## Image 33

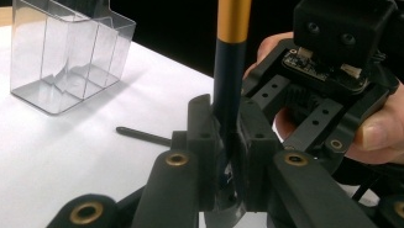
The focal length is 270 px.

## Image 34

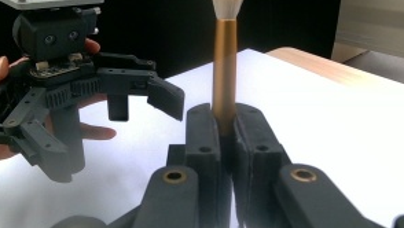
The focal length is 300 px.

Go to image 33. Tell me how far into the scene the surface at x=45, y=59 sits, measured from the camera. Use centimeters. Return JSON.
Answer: {"result_cm": 24.0}
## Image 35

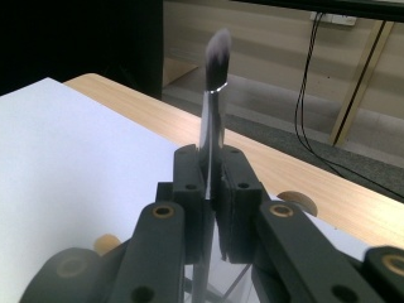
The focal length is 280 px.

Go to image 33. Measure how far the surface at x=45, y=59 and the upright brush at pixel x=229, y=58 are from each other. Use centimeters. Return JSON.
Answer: {"result_cm": 23.5}
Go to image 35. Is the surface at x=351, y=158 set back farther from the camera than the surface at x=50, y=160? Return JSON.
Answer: {"result": true}
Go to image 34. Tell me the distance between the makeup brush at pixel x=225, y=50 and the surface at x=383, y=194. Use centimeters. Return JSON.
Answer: {"result_cm": 26.6}
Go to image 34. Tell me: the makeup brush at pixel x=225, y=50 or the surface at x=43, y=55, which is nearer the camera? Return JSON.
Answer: {"result": "makeup brush at pixel x=225, y=50"}
